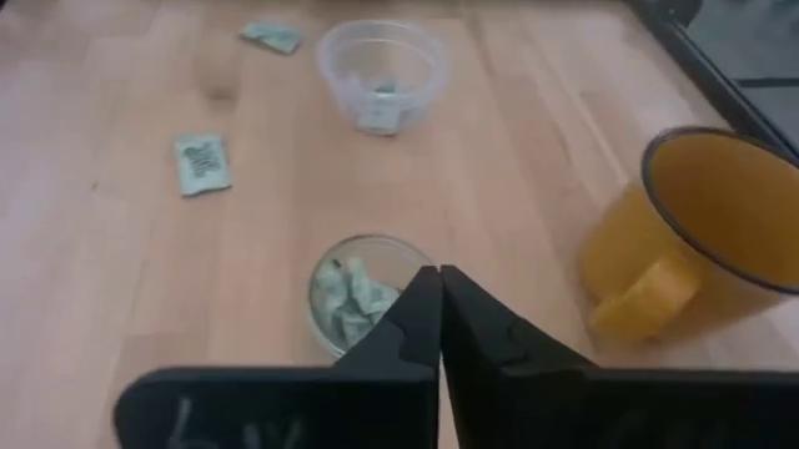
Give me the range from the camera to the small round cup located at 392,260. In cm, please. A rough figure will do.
Maybe 22 cm.

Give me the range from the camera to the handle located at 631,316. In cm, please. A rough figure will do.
Maybe 20 cm.

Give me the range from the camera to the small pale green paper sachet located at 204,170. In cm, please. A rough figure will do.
Maybe 30 cm.

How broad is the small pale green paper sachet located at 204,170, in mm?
33 mm, roughly.

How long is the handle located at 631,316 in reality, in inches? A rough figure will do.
2 in.

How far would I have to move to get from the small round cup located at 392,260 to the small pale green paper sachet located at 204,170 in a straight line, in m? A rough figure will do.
Straight line: 0.17 m.

